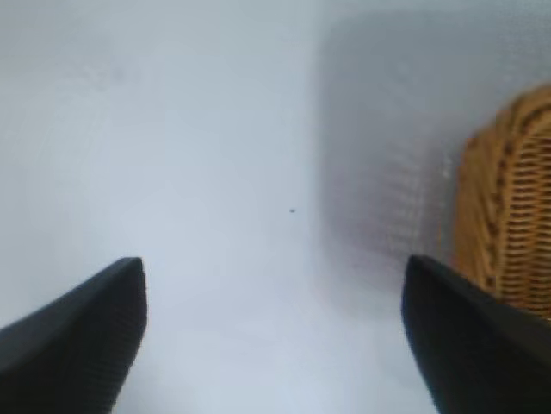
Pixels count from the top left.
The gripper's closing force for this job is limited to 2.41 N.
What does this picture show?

A plain, pale surface with a brown woven wicker object partly in view at the right edge, and two dark, blurry gripper fingers at the bottom.

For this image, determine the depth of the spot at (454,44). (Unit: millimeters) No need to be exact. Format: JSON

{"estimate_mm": 271}

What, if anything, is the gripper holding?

Nothing visible.

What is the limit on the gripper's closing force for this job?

The closing force is limited to 2.41 N.

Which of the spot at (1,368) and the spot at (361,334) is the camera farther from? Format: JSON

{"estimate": "spot at (361,334)"}

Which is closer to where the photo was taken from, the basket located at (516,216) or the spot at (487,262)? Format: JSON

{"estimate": "spot at (487,262)"}

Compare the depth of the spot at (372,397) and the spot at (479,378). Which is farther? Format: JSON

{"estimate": "spot at (372,397)"}

